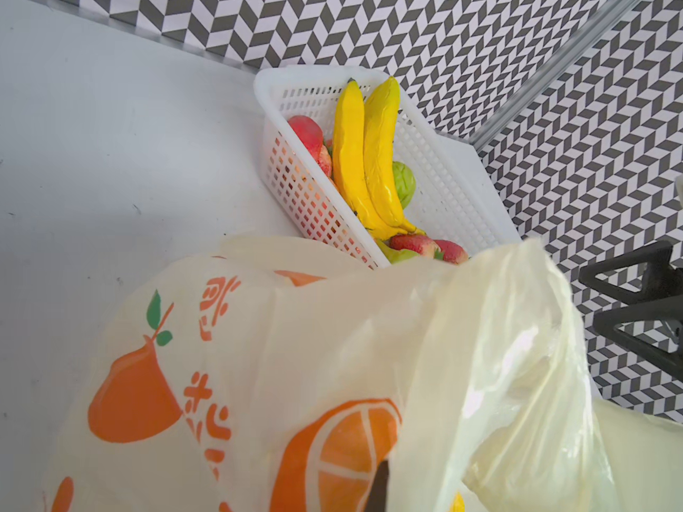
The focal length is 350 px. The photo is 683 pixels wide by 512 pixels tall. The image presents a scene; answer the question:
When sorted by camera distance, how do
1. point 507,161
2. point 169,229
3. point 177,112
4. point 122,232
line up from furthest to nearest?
point 507,161
point 177,112
point 169,229
point 122,232

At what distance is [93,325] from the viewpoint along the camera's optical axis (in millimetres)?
286

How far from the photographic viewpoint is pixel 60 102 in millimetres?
365

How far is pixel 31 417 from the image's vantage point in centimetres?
24.4

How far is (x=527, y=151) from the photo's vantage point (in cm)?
81.1

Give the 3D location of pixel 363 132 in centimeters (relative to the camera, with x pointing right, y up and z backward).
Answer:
(3.3, 14.2, -45.1)

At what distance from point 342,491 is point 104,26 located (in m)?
0.513

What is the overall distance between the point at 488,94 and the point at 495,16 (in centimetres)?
18.2

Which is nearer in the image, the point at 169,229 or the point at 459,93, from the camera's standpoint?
the point at 169,229

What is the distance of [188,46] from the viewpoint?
50.5cm

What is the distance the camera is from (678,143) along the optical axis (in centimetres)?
59.4

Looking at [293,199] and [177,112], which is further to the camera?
[177,112]

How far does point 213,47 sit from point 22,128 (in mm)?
258

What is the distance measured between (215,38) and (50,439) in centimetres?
45.8

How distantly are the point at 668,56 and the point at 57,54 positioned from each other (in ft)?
2.997

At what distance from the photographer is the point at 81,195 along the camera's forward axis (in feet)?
1.084

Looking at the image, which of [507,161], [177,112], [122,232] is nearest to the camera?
[122,232]

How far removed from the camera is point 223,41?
51.4 centimetres

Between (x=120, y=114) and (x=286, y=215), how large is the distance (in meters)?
0.181

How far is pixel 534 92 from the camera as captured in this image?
0.782m

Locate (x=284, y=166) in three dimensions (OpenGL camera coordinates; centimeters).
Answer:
(-5.3, 8.4, -38.1)

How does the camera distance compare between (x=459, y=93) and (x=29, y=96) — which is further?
(x=459, y=93)

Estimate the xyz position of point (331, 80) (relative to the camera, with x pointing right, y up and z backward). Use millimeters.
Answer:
(-6, 188, -426)
